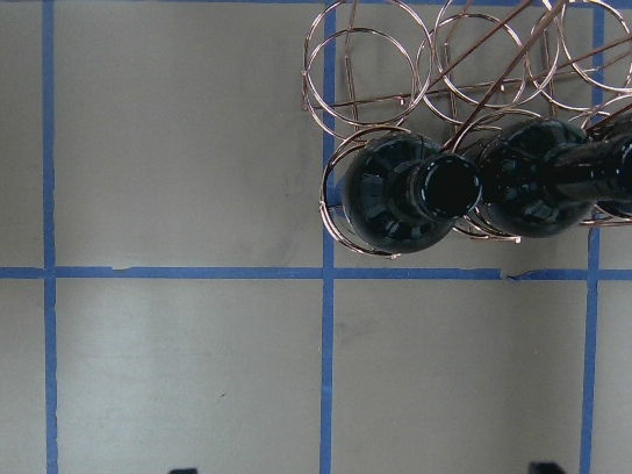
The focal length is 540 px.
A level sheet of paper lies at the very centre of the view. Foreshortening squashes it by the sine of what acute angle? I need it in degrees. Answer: 89°
